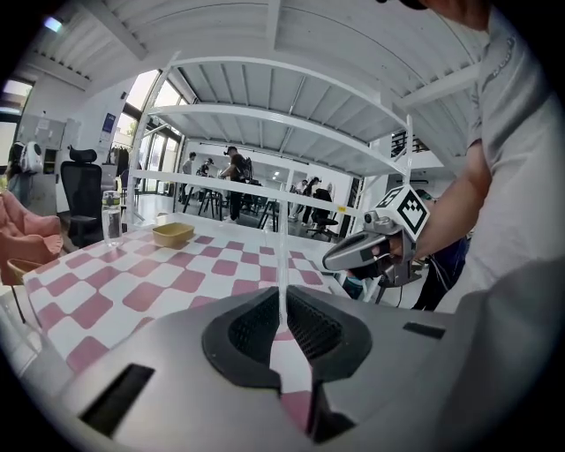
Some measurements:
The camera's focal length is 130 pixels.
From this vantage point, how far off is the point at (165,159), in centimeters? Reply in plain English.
Looks like 386.4 cm.

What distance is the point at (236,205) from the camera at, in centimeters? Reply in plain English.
It's about 257.6 cm away.

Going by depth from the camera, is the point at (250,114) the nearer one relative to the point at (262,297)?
No

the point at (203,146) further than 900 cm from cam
No

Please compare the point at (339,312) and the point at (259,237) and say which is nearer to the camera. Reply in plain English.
That's the point at (339,312).

